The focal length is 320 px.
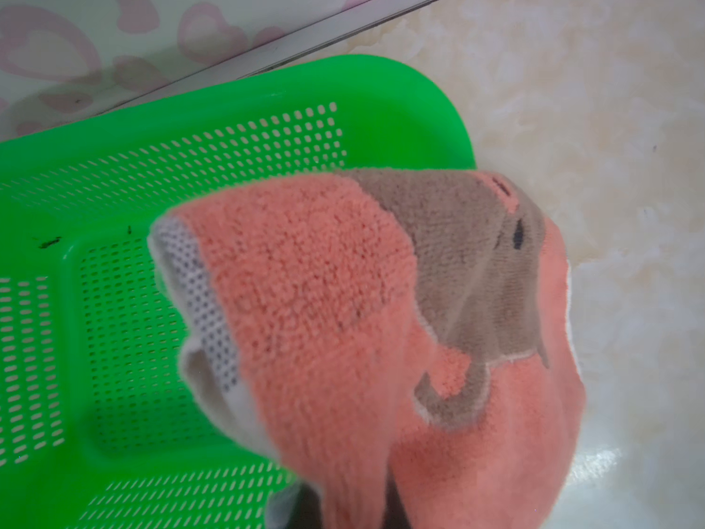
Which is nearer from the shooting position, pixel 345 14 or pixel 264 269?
pixel 264 269

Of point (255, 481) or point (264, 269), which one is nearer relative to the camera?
point (264, 269)

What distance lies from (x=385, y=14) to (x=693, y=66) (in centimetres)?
24.6

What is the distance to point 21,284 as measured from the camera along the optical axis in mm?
254

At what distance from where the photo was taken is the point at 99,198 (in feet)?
0.779

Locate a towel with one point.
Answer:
(321,295)

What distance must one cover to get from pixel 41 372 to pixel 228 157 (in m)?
0.236

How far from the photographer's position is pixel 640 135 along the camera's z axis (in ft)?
0.822

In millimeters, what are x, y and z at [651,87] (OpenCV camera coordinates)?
(235, -130, 251)

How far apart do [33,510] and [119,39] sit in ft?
1.128

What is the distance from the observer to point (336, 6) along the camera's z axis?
28.5 cm

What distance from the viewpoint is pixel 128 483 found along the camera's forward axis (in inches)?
10.09

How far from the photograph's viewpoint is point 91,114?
0.304 metres

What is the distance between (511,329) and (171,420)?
0.913 feet

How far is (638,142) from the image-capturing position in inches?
9.87

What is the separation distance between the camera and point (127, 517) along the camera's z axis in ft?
0.745

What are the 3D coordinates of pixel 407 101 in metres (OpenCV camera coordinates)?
(0.030, -0.084, 0.173)

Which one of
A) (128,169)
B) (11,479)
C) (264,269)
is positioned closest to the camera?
(264,269)
